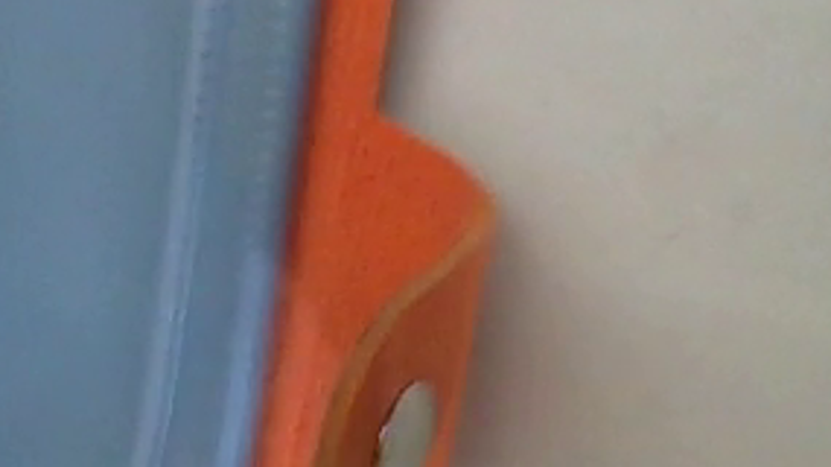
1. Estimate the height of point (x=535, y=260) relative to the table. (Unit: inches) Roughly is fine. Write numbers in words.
Zero inches
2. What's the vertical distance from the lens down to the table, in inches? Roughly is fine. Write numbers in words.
Four inches
